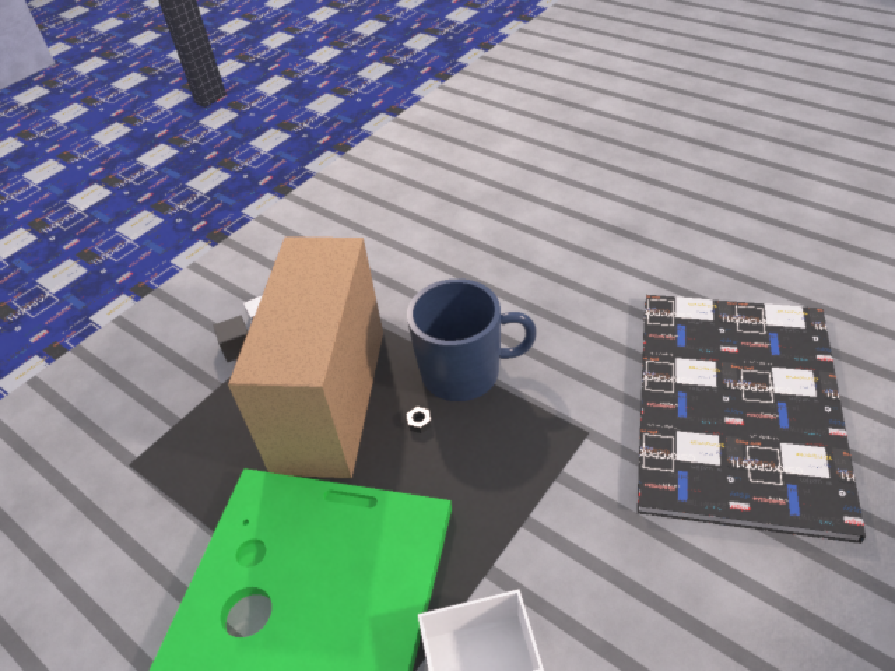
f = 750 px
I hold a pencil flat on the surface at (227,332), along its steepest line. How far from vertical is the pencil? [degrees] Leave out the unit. 89
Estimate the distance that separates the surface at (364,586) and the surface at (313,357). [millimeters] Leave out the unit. 174
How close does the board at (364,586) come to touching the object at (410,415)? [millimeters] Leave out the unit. 69
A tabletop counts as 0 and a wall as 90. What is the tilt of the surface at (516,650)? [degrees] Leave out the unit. 0
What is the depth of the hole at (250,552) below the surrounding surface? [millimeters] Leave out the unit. 7
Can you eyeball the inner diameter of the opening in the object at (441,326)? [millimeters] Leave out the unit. 72
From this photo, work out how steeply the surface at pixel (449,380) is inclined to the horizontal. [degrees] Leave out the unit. 86
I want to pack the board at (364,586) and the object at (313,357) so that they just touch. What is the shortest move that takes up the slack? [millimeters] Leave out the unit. 5
